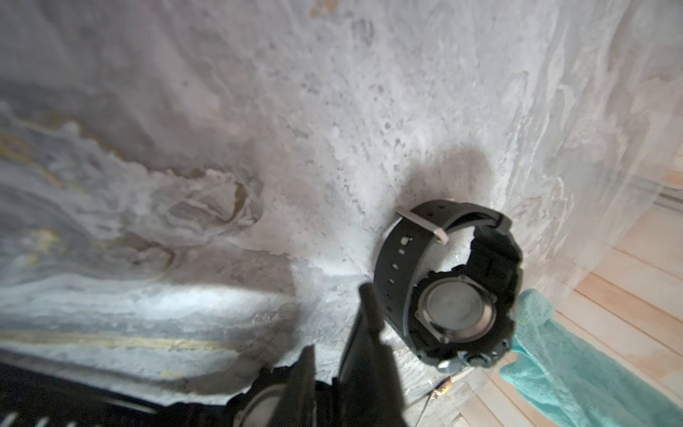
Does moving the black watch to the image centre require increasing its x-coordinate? no
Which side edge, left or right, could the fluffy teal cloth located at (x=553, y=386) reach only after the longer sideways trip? left
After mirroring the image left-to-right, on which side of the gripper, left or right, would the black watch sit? left
